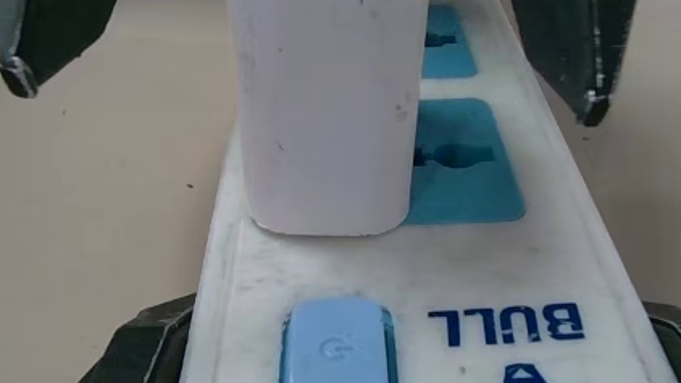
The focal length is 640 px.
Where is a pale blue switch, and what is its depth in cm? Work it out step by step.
Position in the image: (336, 354)
Edge pixels: (285, 375), (388, 371)
Apparent size = √((388 − 285)² + (375 − 371)²) = 103 px
Real size ≈ 1.1 cm
Distance from the camera = focal length × real size / apparent size = 640 × 1.1 / 103 = 6.8 cm
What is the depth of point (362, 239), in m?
0.088
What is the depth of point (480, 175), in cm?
9.7
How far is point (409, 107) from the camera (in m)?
0.080
